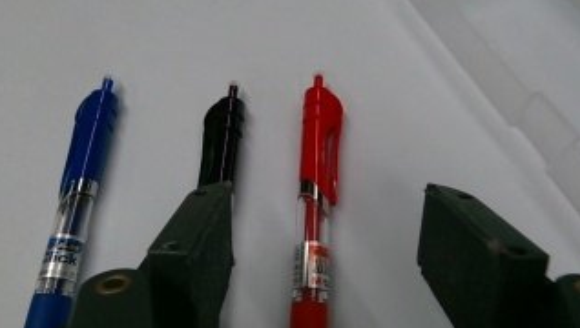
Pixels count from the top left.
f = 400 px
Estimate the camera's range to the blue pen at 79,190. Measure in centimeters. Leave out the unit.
14.8
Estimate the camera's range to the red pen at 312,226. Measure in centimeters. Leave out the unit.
13.5
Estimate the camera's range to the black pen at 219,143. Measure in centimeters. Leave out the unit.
15.5
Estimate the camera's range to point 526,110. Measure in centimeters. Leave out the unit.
16.1
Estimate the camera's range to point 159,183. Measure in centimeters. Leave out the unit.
15.8
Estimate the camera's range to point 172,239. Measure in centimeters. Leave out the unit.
7.2
